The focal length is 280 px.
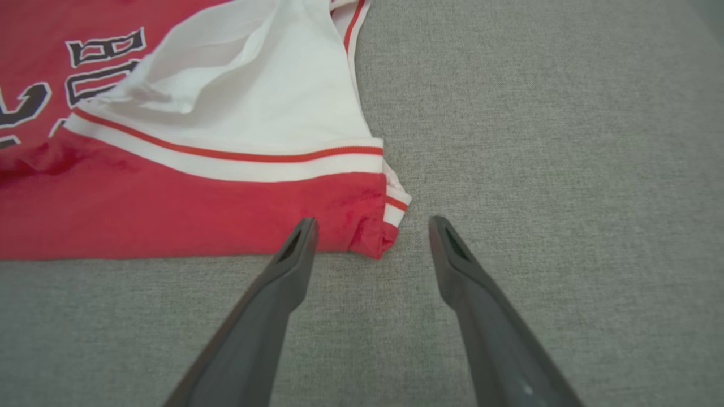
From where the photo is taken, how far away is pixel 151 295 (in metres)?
0.13

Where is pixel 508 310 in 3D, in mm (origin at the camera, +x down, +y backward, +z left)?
(26, -68, -36)

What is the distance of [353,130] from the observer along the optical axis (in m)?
0.14

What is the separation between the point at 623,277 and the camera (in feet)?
0.42

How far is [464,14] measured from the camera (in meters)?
0.19

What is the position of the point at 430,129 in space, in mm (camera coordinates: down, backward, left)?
(-41, -154, -38)

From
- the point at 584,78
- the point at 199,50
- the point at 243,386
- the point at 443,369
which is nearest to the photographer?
the point at 243,386

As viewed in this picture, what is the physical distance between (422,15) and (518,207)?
5.64 inches

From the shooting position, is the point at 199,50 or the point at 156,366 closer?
the point at 156,366

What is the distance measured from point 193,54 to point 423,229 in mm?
150

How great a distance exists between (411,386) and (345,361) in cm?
3.0

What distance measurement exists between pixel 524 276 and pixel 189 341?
157 mm

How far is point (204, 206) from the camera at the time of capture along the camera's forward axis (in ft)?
0.44

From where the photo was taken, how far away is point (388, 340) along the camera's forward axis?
0.12 m

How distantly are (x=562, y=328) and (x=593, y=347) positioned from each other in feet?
0.05

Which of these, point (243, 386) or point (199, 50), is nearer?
point (243, 386)

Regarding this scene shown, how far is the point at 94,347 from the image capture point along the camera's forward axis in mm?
126

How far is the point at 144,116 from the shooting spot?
0.452ft

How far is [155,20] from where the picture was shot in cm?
18.7

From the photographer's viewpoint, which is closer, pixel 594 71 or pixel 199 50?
pixel 199 50

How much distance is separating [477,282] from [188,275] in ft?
0.42

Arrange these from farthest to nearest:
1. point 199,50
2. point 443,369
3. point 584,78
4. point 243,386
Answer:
point 584,78, point 199,50, point 443,369, point 243,386

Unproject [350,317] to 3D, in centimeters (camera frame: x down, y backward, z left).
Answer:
(5.2, -12.6, 0.5)
